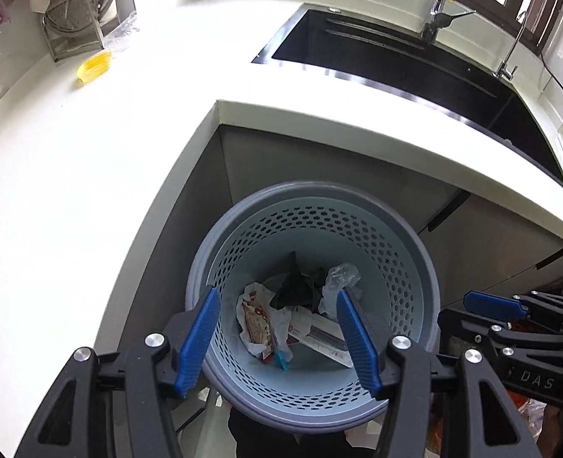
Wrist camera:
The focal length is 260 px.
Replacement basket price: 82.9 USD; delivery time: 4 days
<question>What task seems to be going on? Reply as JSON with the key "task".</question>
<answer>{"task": "putting trash into a bin or taking it out"}</answer>
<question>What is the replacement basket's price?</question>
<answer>82.9 USD</answer>
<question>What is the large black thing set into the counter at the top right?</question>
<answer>It is a black kitchen sink.</answer>
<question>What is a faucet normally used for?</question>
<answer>It is used to turn on and control a flow of water.</answer>
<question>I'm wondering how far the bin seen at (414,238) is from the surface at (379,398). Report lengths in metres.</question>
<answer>0.237</answer>
